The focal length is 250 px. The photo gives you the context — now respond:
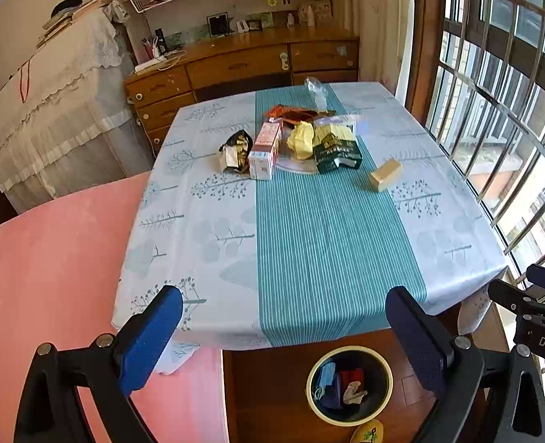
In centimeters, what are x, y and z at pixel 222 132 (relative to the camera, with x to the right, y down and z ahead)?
(-12.0, -21.3, 56.5)

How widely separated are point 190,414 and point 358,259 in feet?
1.38

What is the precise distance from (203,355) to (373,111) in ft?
2.29

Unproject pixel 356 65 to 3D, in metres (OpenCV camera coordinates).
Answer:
(0.403, -0.762, 1.001)

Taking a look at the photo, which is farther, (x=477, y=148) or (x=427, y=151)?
(x=477, y=148)

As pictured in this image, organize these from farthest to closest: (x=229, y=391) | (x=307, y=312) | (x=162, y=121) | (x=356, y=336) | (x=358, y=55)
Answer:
(x=162, y=121), (x=358, y=55), (x=356, y=336), (x=229, y=391), (x=307, y=312)

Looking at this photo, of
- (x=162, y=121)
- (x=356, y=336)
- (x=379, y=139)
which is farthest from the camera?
(x=162, y=121)

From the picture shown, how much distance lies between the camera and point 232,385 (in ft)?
2.11

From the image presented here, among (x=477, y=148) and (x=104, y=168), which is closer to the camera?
(x=477, y=148)

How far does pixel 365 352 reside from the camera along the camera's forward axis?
1.939 feet

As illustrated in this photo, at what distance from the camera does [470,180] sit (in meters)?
0.77

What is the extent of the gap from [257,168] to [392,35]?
76.8 cm

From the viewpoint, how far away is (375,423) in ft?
1.96

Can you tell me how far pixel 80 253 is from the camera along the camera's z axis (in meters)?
0.57

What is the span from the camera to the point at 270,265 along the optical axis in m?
0.34

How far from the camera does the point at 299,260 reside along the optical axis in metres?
0.34

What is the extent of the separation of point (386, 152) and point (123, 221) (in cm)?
68.6

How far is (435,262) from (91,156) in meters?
1.56

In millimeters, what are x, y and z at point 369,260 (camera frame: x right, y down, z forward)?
(133, 55, 326)

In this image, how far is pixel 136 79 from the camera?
94.1 cm

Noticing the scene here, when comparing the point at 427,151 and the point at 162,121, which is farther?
the point at 162,121

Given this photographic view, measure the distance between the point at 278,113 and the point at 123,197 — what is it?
20.76 inches

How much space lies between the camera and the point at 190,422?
0.34 meters
